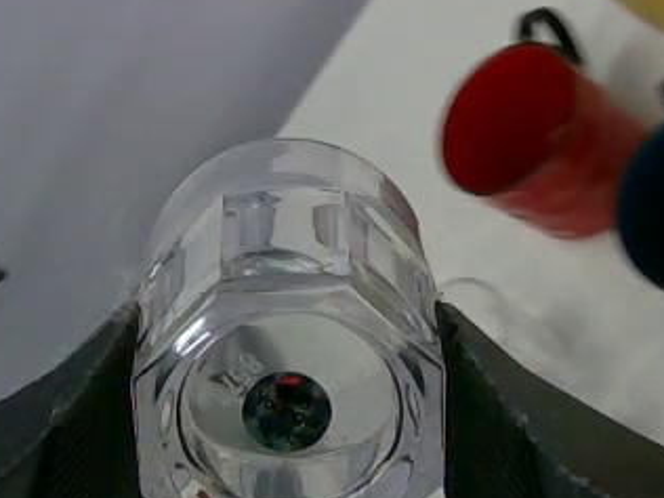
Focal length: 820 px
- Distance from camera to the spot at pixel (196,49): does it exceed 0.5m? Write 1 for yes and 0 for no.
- 1
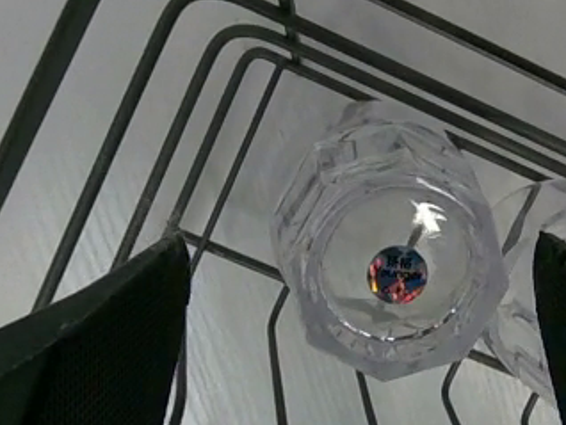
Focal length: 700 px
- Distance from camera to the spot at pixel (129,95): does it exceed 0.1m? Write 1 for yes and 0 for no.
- 1
